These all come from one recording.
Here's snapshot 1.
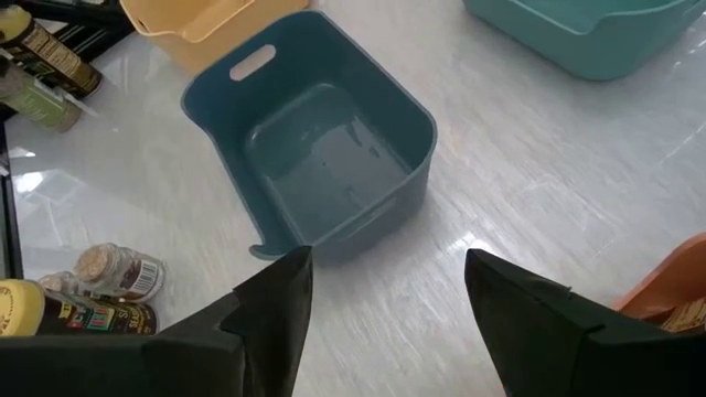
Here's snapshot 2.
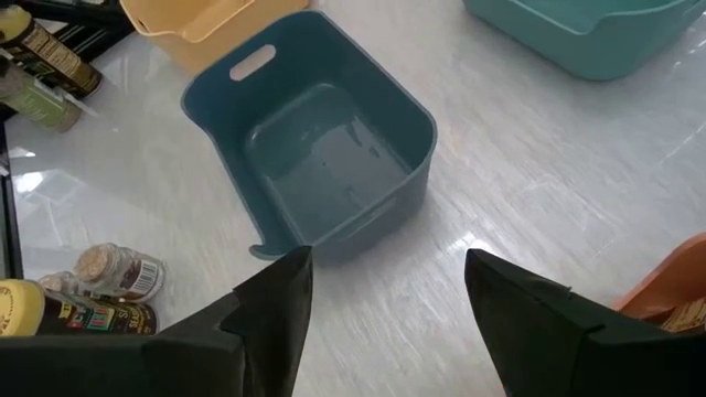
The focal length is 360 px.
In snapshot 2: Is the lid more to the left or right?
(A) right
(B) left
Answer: (B)
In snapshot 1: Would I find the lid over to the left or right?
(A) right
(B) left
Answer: (B)
